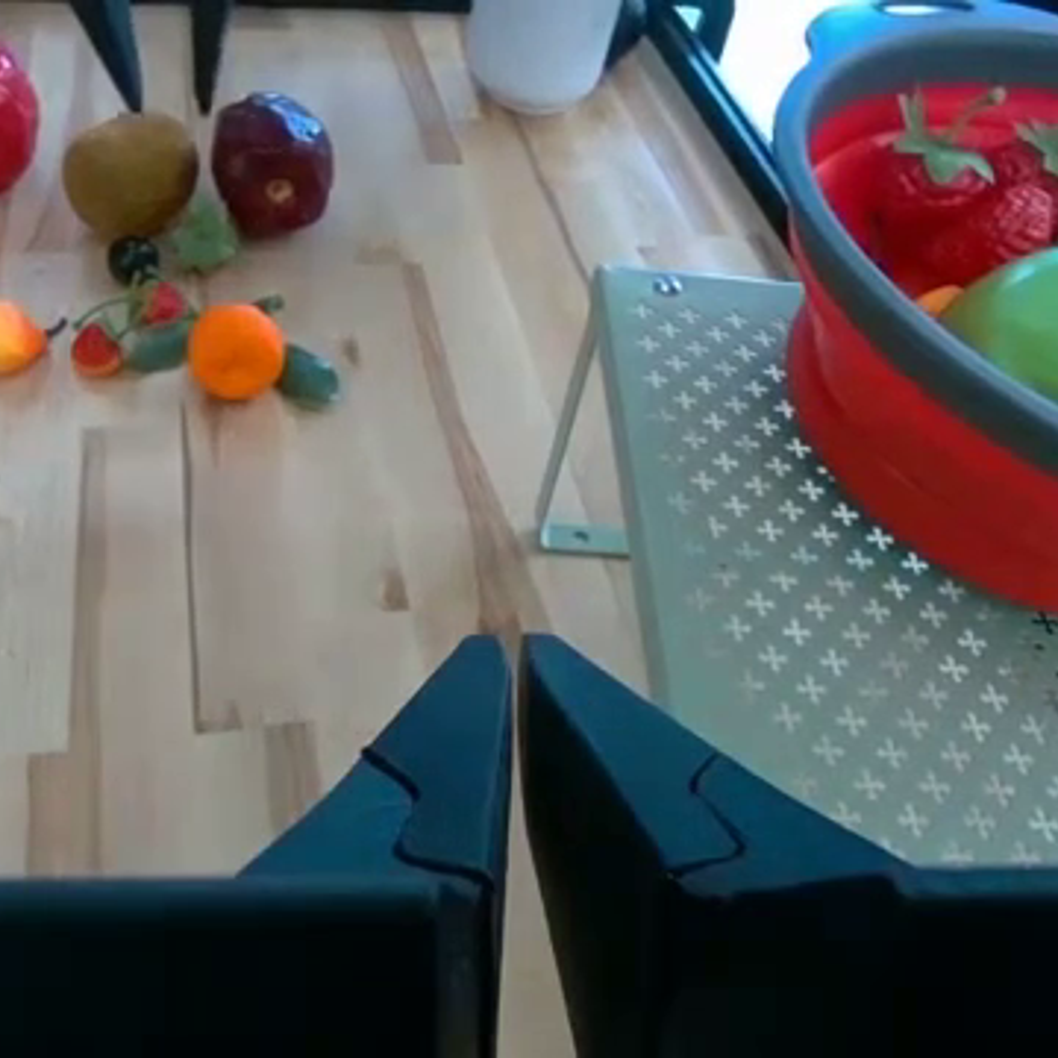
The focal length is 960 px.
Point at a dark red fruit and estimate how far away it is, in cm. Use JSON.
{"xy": [274, 157], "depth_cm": 48.6}
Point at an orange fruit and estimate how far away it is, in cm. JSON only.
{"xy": [233, 348], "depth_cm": 42.6}
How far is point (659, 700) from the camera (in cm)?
22.6
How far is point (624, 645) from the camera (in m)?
0.390
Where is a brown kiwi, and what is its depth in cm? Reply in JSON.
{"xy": [130, 163], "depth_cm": 47.7}
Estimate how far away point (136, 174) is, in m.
0.479
